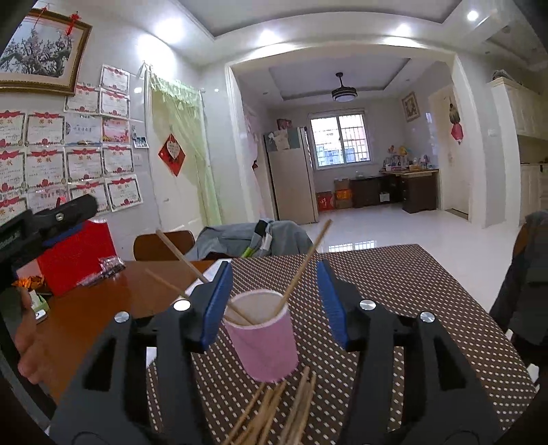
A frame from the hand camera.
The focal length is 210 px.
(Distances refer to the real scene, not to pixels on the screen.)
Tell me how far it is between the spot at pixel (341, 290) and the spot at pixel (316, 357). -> approx 0.23 m
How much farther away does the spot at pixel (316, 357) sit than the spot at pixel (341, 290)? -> Close to 0.15 m.
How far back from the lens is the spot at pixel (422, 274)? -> Looks like 0.37 m.
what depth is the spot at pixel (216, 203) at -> It's roughly 2.26 m from the lens.
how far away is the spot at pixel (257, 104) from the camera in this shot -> Its depth is about 3.49 m.
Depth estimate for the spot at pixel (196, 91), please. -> Roughly 1.97 m.
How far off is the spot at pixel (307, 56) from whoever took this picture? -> Looks like 1.99 m.
